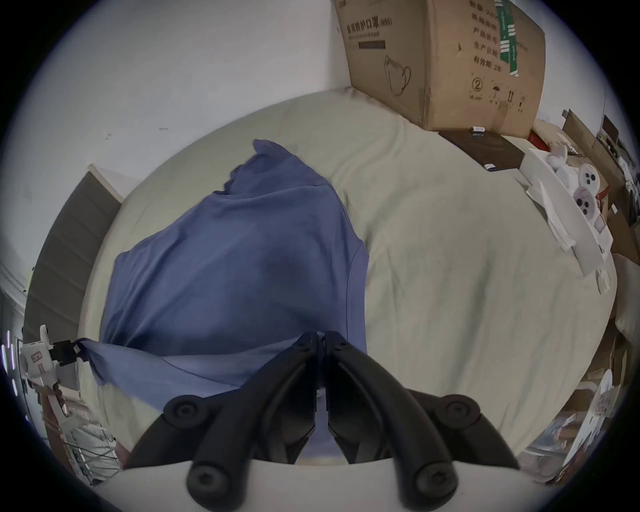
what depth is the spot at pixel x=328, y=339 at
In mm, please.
94mm
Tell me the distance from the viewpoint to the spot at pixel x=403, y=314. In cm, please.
17.1cm
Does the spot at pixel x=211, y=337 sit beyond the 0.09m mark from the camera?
yes
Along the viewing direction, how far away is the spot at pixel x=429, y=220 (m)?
0.215m
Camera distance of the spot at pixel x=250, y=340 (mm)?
186mm
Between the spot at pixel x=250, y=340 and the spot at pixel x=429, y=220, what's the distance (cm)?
25.9cm
